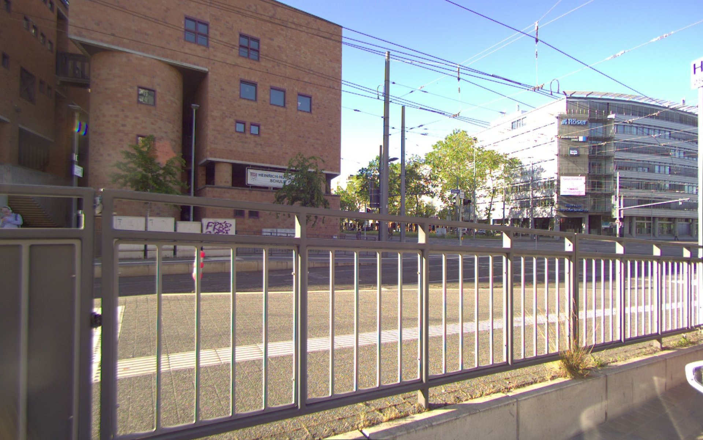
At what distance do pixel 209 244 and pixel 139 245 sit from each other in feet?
7.28

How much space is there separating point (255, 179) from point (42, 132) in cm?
1810

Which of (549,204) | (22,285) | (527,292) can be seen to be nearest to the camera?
(527,292)

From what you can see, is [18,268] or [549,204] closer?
[18,268]

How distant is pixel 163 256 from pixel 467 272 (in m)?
9.72

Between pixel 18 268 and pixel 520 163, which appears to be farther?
pixel 520 163

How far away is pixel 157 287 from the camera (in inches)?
306

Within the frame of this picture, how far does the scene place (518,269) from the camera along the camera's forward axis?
1209cm

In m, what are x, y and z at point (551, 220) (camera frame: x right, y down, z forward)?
(36.49, -0.30, 66.65)

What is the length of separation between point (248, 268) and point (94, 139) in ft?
70.0

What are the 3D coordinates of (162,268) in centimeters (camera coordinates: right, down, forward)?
(-531, 122, 1001)

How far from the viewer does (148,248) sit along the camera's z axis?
40.1 feet

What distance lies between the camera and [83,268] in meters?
9.11

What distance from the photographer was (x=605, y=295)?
263 inches

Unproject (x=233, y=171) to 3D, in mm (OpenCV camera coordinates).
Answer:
(-11779, -4816, 35063)

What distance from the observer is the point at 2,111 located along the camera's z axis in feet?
82.1

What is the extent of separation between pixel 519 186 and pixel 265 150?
6120 cm

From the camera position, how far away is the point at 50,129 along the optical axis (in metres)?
31.3

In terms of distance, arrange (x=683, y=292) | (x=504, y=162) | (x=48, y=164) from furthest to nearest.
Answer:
(x=504, y=162) → (x=48, y=164) → (x=683, y=292)

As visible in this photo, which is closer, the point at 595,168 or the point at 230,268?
the point at 230,268

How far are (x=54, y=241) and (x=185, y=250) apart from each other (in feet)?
12.1

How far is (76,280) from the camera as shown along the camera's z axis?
8.60m

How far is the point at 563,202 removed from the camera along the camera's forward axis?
64.9 m
